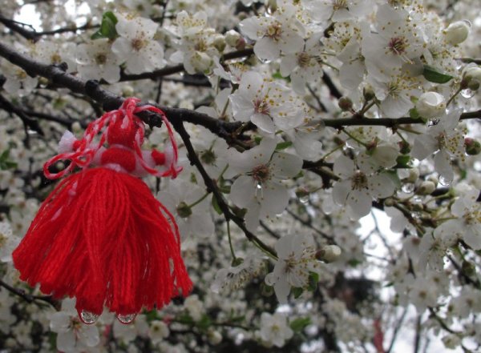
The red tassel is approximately 4 cm in width.
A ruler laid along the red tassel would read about 6 cm.
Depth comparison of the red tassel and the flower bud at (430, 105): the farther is the flower bud.
